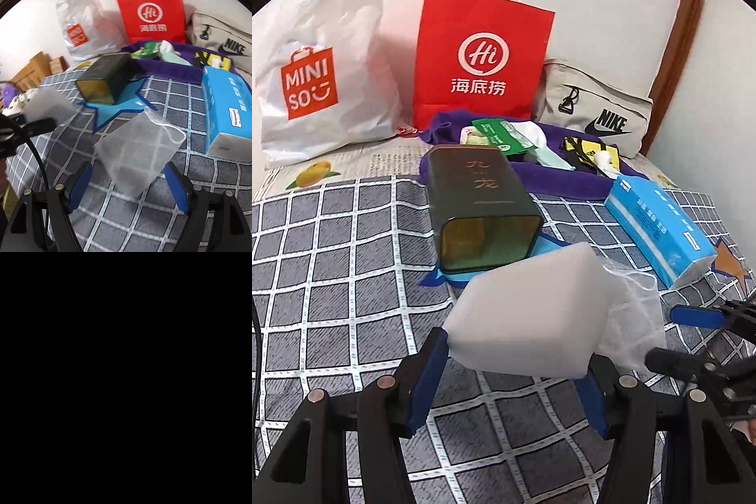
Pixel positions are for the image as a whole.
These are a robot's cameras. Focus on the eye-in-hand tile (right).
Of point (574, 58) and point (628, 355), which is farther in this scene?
point (574, 58)

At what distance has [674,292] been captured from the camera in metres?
0.246

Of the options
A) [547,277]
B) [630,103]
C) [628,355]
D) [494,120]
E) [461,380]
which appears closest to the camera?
[547,277]

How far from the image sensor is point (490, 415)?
133mm

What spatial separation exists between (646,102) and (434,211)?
635 millimetres

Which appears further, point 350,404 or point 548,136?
point 548,136

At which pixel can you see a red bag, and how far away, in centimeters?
(481, 58), 33.7 centimeters

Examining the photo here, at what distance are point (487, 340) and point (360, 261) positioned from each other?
158 mm

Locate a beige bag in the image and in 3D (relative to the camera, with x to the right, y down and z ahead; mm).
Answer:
(596, 111), at (195, -303, 452)

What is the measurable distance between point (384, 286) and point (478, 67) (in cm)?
38.9

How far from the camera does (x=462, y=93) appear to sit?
1.248 feet

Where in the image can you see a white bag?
[318,86]

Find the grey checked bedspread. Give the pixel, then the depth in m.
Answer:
(338, 295), 0.168 m

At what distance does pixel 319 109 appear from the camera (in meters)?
0.234

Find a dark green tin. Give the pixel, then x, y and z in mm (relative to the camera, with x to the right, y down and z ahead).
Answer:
[481, 210], at (-16, -30, 177)

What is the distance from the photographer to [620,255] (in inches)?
10.78

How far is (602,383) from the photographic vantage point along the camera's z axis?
2.88 inches

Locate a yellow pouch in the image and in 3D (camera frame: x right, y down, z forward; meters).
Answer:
[588, 148], at (0.158, -0.198, 0.429)

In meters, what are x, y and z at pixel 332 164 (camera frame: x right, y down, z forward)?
(-0.256, -0.135, 0.294)

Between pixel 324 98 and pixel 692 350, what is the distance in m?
0.545

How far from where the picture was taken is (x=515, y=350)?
8.6 centimetres

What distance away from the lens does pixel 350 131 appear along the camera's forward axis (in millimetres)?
297

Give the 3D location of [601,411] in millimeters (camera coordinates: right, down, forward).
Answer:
(32, 52, 66)
